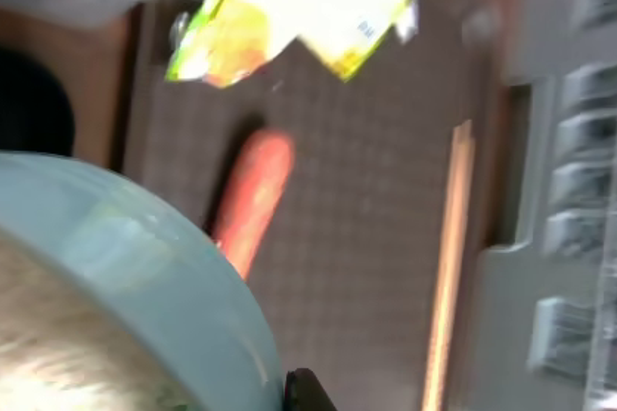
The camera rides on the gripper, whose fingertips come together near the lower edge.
The gripper should point straight at the bowl at (x=170, y=281). How far must it move in each in-plane direction? Answer: 1.6 centimetres to the left; 2.9 centimetres up.
